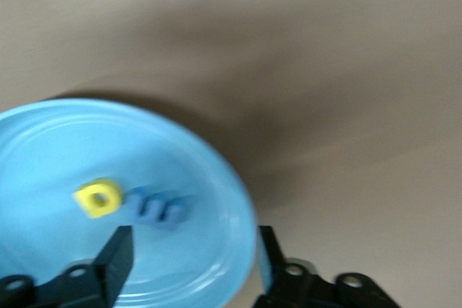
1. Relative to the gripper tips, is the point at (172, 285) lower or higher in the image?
Lower
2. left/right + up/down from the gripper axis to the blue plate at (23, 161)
108 mm left / 37 mm up
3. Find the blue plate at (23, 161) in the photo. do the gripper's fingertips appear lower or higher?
Lower
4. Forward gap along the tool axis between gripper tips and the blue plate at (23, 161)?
Roughly 26 mm
